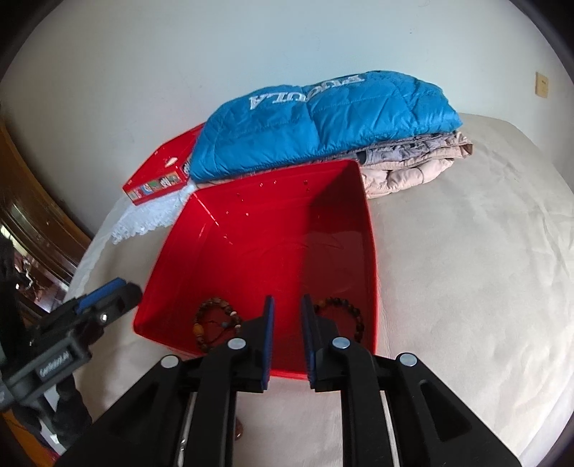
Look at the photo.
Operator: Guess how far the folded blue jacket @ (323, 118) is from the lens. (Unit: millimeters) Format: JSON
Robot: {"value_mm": 279}
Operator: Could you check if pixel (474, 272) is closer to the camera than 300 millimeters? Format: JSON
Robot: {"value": true}
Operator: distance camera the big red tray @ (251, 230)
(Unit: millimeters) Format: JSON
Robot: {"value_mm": 324}
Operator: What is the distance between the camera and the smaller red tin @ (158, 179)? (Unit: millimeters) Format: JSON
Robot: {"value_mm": 436}
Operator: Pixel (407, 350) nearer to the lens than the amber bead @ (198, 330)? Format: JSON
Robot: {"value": true}
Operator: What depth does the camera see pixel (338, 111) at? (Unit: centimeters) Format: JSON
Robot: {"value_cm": 26.8}
